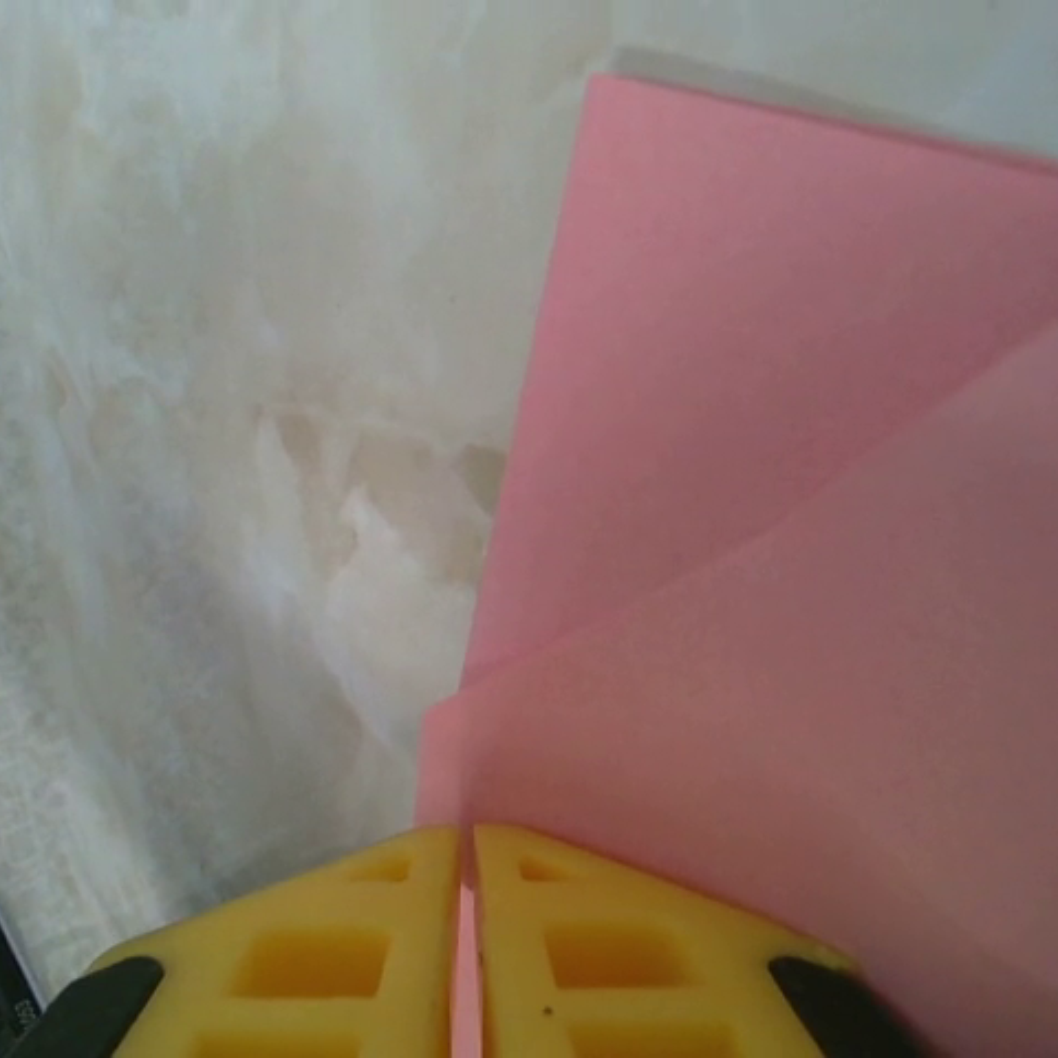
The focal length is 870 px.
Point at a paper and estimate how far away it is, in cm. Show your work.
Location: (821, 655)
Endpoints: (787, 919), (945, 149)
Span in the image = sqrt((945 - 787)**2 + (919 - 149)**2) = 786 px
True span ~ 5.5 cm
Depth = focal length * true span / span in the image = 870 * 5.5 / 786 = 6.1 cm
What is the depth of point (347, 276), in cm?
9.5
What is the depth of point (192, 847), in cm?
16.9
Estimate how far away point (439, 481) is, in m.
0.090
